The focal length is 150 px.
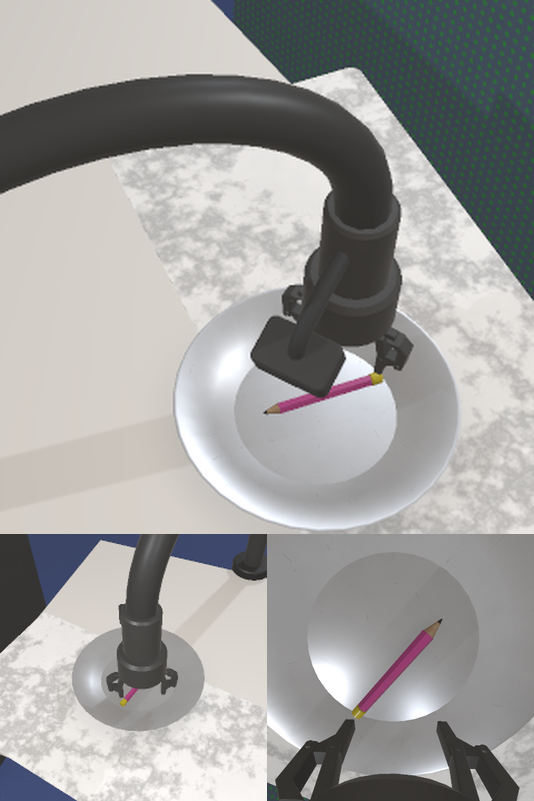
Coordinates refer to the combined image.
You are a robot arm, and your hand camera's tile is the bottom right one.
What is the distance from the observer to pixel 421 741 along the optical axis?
14.5 cm

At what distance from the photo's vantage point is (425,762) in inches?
5.64

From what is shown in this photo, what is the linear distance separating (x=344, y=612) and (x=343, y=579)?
0.069 feet

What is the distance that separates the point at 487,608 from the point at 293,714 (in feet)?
0.582

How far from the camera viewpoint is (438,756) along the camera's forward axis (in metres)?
0.142

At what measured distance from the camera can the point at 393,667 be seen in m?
0.115

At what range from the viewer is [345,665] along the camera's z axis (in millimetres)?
122

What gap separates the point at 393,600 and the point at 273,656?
10.2 centimetres

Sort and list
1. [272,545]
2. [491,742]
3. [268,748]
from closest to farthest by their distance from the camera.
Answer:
[272,545] < [491,742] < [268,748]

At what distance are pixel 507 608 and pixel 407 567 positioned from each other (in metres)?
0.073

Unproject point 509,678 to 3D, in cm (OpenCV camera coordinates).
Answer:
(8.5, 0.8, 12.0)

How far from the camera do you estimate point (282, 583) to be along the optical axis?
92mm

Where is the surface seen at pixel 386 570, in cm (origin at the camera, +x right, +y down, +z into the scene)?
(-1.0, -6.5, 9.8)

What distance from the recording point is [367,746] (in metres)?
0.143

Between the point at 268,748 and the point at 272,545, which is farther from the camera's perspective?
the point at 268,748

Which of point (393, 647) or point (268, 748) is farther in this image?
point (268, 748)

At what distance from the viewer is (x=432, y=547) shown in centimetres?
9.3
